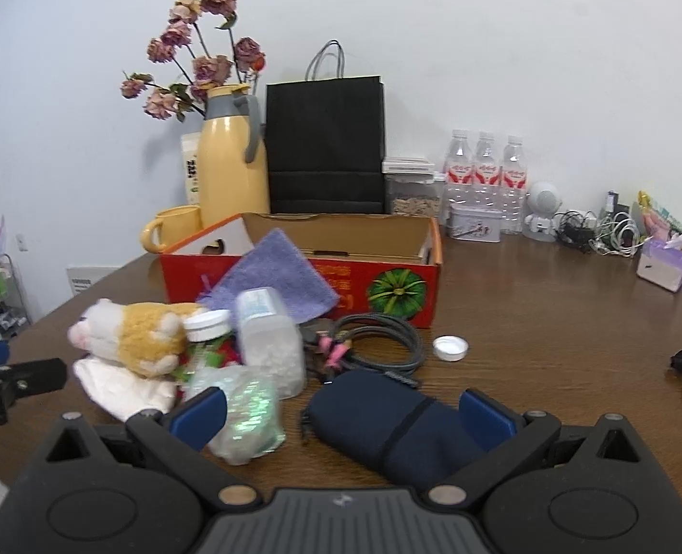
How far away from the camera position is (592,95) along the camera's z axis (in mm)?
614

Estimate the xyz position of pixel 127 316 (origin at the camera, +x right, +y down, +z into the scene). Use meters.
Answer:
(-0.172, 0.029, 0.249)

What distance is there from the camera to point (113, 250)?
1.046m

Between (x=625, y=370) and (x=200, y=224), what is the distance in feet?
2.382

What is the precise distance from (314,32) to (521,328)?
77.5 centimetres

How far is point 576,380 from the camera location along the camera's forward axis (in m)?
0.265

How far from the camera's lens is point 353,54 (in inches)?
28.05

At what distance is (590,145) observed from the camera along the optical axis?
661 mm

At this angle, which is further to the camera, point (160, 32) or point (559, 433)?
point (160, 32)

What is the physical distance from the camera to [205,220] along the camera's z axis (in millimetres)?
654

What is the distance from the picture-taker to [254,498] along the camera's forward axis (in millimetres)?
52

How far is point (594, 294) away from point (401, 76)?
0.603 m

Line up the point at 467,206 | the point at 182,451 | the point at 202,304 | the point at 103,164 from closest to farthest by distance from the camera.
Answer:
the point at 182,451 < the point at 202,304 < the point at 467,206 < the point at 103,164

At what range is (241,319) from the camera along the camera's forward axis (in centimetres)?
26.1

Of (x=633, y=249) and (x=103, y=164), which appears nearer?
(x=633, y=249)

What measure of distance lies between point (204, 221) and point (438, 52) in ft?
2.061

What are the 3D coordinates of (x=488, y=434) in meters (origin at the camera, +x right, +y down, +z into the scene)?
(0.048, 0.050, 0.100)
